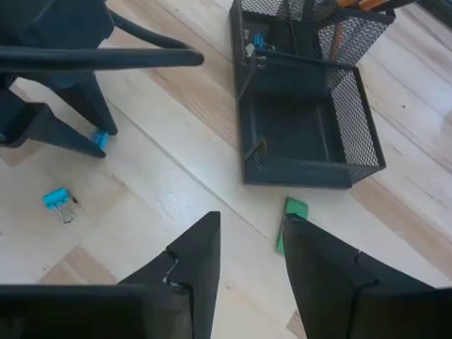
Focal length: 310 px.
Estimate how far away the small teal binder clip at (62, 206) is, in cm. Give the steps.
Real size: about 2.5 cm
Edge pixels: (52, 192), (72, 221)
Size in the image = sqrt((72 - 52)^2 + (221 - 192)^2) = 35 px
Distance = focal length * real size / size in the image = 310 * 2.5 / 35 = 22.1 cm
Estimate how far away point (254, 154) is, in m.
0.24
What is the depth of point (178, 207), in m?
0.24
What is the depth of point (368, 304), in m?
0.06
